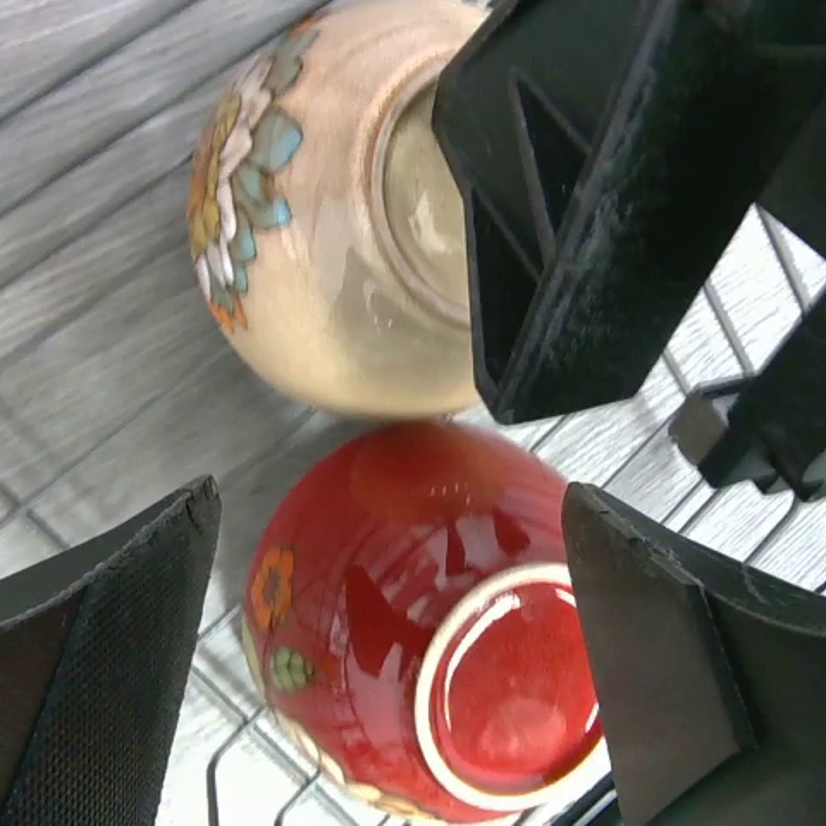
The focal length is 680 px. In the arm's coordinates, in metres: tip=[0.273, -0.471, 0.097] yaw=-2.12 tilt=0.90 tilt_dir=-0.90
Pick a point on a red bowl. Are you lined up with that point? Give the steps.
Red bowl: at (413, 637)
Spot straight below the gripper: (351, 480)
Error right in the picture ≈ 0.003 m
Error up in the picture ≈ -0.031 m
Picture right, in the arm's axes = (cos(yaw), sin(yaw)) = (cos(-2.12), sin(-2.12)) = (-0.522, -0.853)
Picture up, in the arm's axes = (-sin(yaw), cos(yaw)) = (0.853, -0.522)
Move = error right * picture right + error up * picture up = 0.003 * (-0.522, -0.853) + (-0.031) * (0.853, -0.522) = (-0.028, 0.014) m
New position = tip + move = (0.273, -0.471) + (-0.028, 0.014) = (0.245, -0.457) m
Distance to move = sqrt((-0.028)^2 + 0.014^2) = 0.031 m
Lined up (within 0.02 m)? 0.031 >= 0.02, so no
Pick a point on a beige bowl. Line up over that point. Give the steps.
Beige bowl: at (326, 215)
Spot straight below the gripper: (351, 480)
Error right in the picture ≈ -0.018 m
Error up in the picture ≈ 0.060 m
Picture right, in the arm's axes = (cos(yaw), sin(yaw)) = (cos(-2.12), sin(-2.12)) = (-0.522, -0.853)
Picture up, in the arm's axes = (-sin(yaw), cos(yaw)) = (0.853, -0.522)
Move = error right * picture right + error up * picture up = -0.018 * (-0.522, -0.853) + 0.060 * (0.853, -0.522) = (0.061, -0.016) m
New position = tip + move = (0.273, -0.471) + (0.061, -0.016) = (0.334, -0.487) m
Distance to move = sqrt(0.061^2 + (-0.016)^2) = 0.063 m
Already lined up (within 0.02 m)? 0.063 >= 0.02, so no
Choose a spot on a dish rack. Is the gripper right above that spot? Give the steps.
Dish rack: at (50, 377)
Spot straight below the gripper: (351, 480)
Error right in the picture ≈ -0.074 m
Error up in the picture ≈ 0.026 m
Picture right, in the arm's axes = (cos(yaw), sin(yaw)) = (cos(-2.12), sin(-2.12)) = (-0.522, -0.853)
Picture up, in the arm's axes = (-sin(yaw), cos(yaw)) = (0.853, -0.522)
Move = error right * picture right + error up * picture up = -0.074 * (-0.522, -0.853) + 0.026 * (0.853, -0.522) = (0.061, 0.050) m
New position = tip + move = (0.273, -0.471) + (0.061, 0.050) = (0.334, -0.421) m
Distance to move = sqrt(0.061^2 + 0.050^2) = 0.079 m
Lined up (within 0.02 m)? 0.079 >= 0.02, so no
